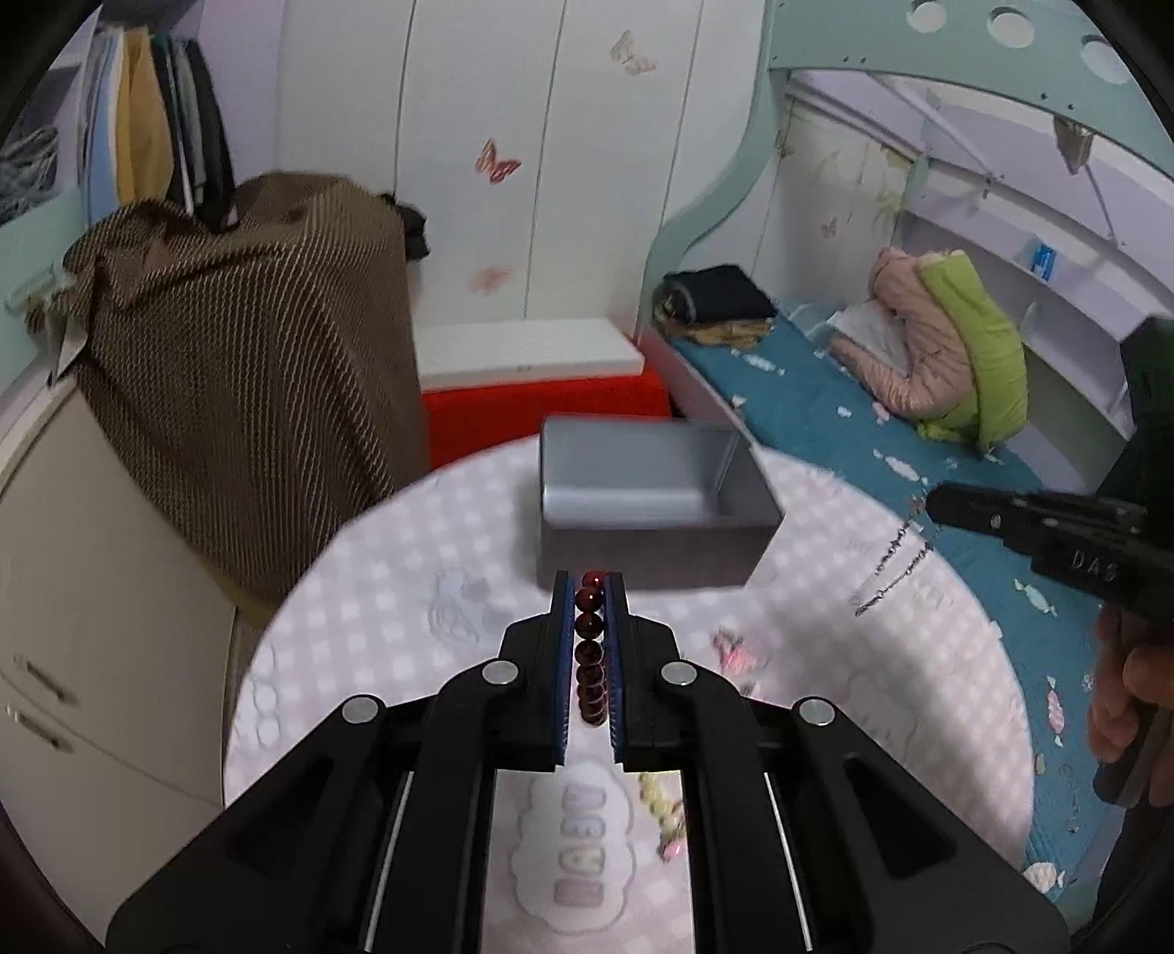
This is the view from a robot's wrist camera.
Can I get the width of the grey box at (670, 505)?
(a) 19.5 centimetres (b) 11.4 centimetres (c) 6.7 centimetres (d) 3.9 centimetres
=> (b) 11.4 centimetres
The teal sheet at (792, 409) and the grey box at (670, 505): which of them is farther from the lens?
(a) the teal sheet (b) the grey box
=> (a) the teal sheet
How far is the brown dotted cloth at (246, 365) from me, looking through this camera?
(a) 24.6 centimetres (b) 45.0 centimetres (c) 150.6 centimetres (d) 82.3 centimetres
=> (b) 45.0 centimetres
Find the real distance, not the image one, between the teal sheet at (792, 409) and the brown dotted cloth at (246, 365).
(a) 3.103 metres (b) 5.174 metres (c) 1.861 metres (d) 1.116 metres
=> (d) 1.116 metres
